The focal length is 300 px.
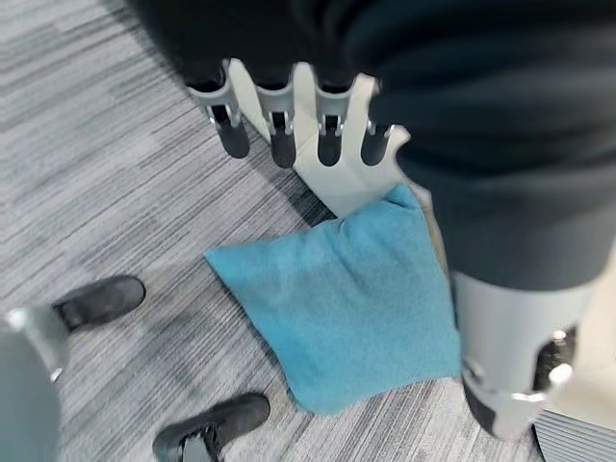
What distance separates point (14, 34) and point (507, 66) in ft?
2.955

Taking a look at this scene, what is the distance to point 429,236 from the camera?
0.469 metres

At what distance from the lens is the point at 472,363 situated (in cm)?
8.9

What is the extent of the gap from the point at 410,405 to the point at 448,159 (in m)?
0.779

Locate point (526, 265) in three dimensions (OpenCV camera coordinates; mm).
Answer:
(45, 4, 64)

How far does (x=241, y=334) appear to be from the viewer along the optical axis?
58.2 centimetres

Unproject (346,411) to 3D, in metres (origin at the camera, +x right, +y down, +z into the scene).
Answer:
(0.068, 0.344, 0.637)

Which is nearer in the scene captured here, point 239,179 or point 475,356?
point 475,356

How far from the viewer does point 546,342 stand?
0.238 feet

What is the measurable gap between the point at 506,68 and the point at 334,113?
0.124 meters

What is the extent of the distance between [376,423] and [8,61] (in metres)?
1.038

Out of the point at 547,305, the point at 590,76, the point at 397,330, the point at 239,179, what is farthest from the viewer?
the point at 239,179

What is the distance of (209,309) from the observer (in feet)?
1.891

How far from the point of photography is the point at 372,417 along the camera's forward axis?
0.660m

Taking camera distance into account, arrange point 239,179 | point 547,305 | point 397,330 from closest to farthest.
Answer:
point 547,305, point 397,330, point 239,179

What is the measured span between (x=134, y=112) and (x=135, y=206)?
206mm

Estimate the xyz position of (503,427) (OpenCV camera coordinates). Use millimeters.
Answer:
(60, 57, 95)

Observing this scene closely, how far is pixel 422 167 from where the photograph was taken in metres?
0.069

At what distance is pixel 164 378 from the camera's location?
0.532 metres

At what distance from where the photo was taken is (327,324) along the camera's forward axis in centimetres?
50.4

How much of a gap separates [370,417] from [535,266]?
2.296 ft

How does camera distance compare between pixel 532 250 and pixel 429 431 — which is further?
pixel 429 431
